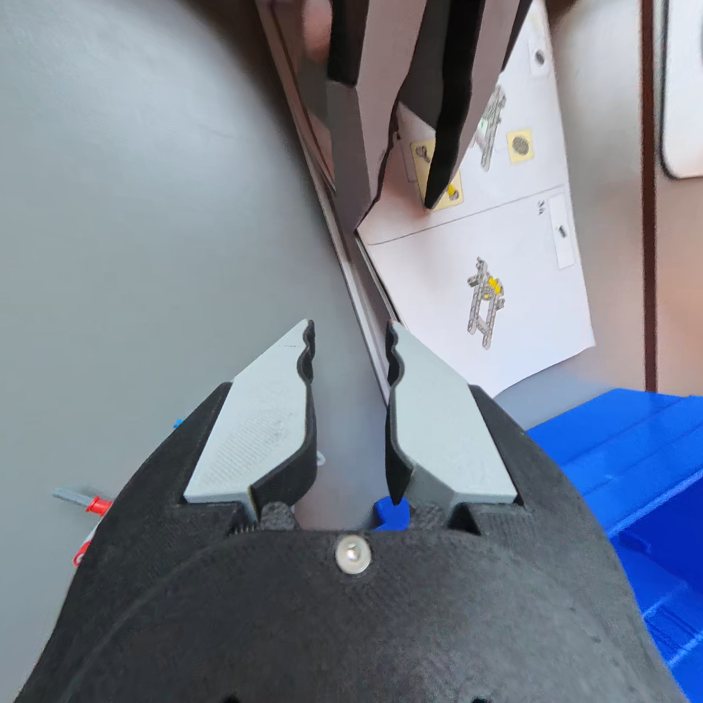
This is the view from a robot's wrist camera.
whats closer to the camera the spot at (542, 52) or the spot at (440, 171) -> The spot at (440, 171).
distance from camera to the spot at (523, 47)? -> Approx. 198 millimetres.
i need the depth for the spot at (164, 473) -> Approx. 67 millimetres.
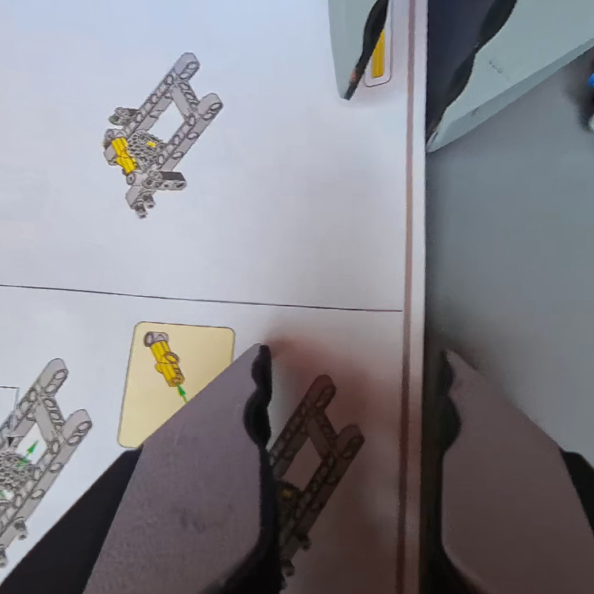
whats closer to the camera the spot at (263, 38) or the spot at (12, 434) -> The spot at (12, 434).
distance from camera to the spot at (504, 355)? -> Approx. 156 millimetres.
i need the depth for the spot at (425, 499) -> Approx. 139 millimetres.
